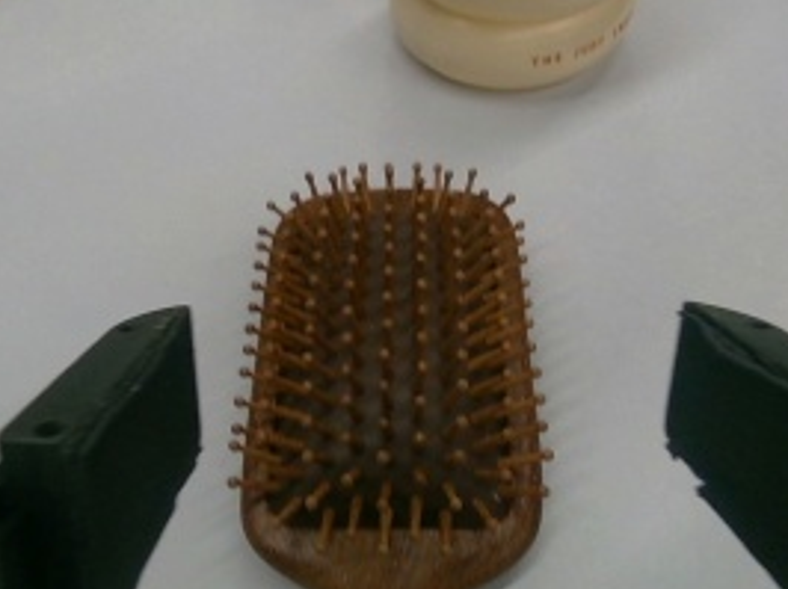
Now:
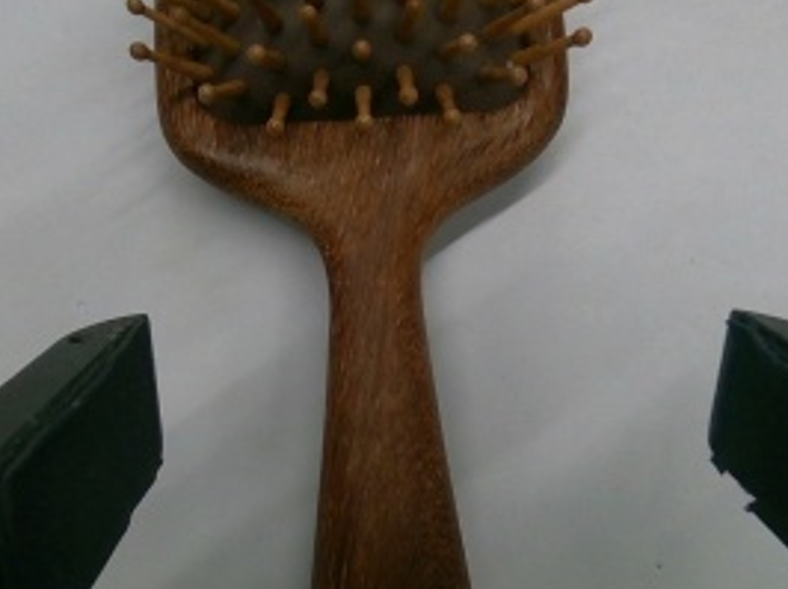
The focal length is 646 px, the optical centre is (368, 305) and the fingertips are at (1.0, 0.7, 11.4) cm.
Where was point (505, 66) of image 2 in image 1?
[493, 469]
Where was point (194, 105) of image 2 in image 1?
[266, 508]
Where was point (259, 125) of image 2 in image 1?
[311, 531]
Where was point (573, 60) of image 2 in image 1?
[545, 471]
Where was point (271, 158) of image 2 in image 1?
[317, 556]
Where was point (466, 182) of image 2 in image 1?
[460, 584]
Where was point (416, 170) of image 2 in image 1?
[422, 575]
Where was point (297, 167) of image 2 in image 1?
[336, 565]
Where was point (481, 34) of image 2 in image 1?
[471, 449]
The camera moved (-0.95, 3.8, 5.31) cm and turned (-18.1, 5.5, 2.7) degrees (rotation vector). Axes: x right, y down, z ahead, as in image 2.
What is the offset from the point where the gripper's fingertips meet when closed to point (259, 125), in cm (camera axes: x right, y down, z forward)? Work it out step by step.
Same point in image 1: (311, 531)
Lens distortion: small
Corrected for the turn = (311, 531) rotated by (18.1, -5.5, -2.7) degrees = (258, 323)
Parallax in y = 323 - 125 = 198 px
Pixels from centre = 323 - 305 = 18 px
Depth = (focal length × move down - pixels from centre × move ahead) / parallax = (646 × 3.8 - 18 × 5.31) / 198 = (2454.8 - 95.58) / 198 = 2359.22 / 198 = 11.9 cm
Right of the camera = (x - centre x) × depth / focal length = (259 - 368) × 11.9 / 646 = -2.0 cm
Down from the camera = (y - centre y) × depth / focal length = (125 - 305) × 11.9 / 646 = -3.3 cm
Offset = (right, down, depth) - fingertips = (-2.0, -3.3, 11.9) - (1.0, 0.7, 11.4) = (-3.0, -4.0, 0.5) cm
Between the fingers? no
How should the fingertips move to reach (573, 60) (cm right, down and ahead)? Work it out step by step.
Same point in image 1: (545, 471)
Lens distortion: small
Corrected for the turn = (545, 471) rotated by (18.1, -5.5, -2.7) degrees = (478, 255)
Parallax in y = 255 - 60 = 195 px
Pixels from centre = 255 - 305 = -50 px
Depth = (focal length × move down - pixels from centre × move ahead) / parallax = (646 × 3.8 - (-50) × 5.31) / 195 = (2454.8 - (-265.5)) / 195 = 2720.3 / 195 = 14.0 cm
Right of the camera = (x - centre x) × depth / focal length = (573 - 368) × 14.0 / 646 = 4.4 cm
Down from the camera = (y - centre y) × depth / focal length = (60 - 305) × 14.0 / 646 = -5.3 cm
Offset = (right, down, depth) - fingertips = (4.4, -5.3, 14.0) - (1.0, 0.7, 11.4) = (3.4, -6.0, 2.6) cm
Between the fingers? no
